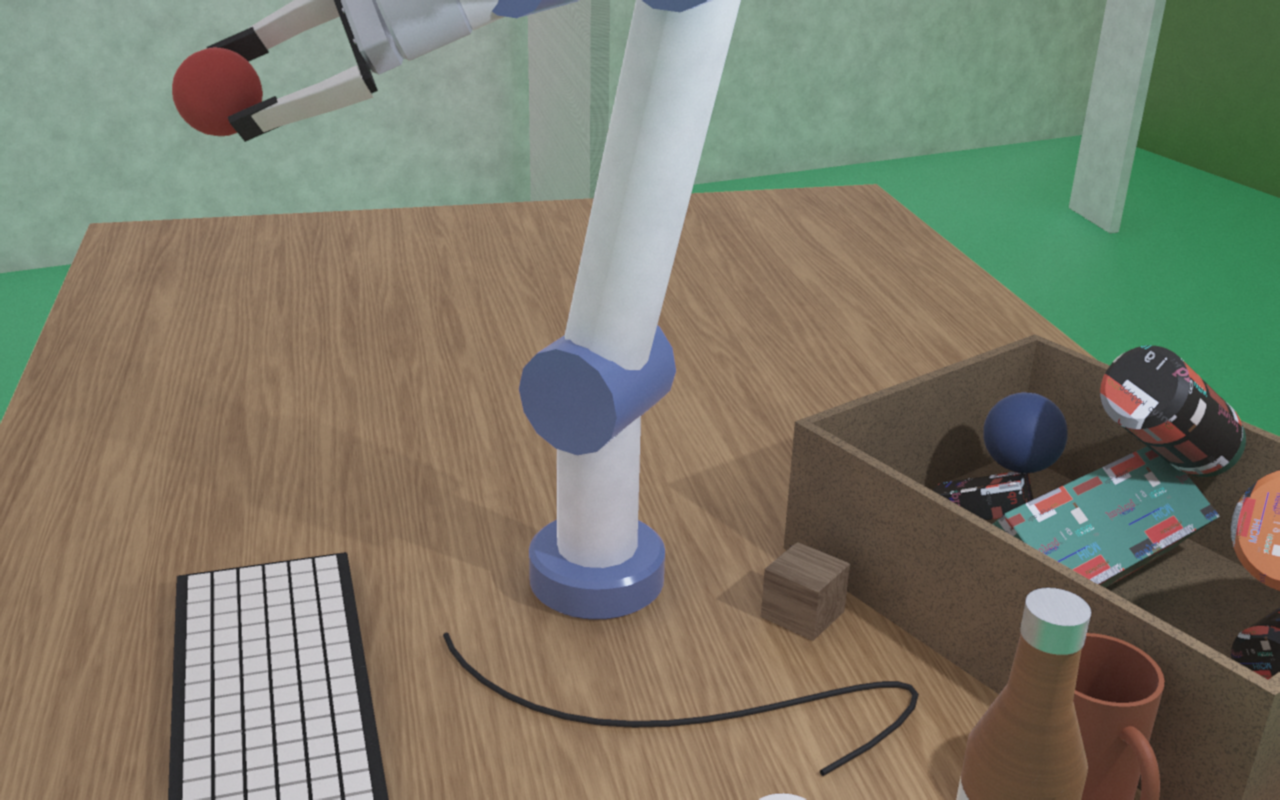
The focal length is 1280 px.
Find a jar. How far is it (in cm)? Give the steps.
Location: (1173, 411)
Endpoints: (1145, 444), (1203, 380)
Size in the image = sqrt((1203 - 1145)^2 + (444 - 380)^2) = 86 px
True size: about 6.1 cm
Depth = focal length * true size / size in the image = 1280 * 6.1 / 86 = 90.8 cm
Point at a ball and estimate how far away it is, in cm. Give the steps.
Location: (1025, 433)
Endpoints: (983, 433), (1067, 433)
Size in the image = 1067 - 983 = 84 px
True size: about 6.5 cm
Depth = focal length * true size / size in the image = 1280 * 6.5 / 84 = 99.0 cm
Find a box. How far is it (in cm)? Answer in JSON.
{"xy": [989, 493], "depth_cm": 100.5}
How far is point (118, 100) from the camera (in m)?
3.167
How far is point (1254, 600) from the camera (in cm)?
101.3
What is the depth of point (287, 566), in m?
1.004
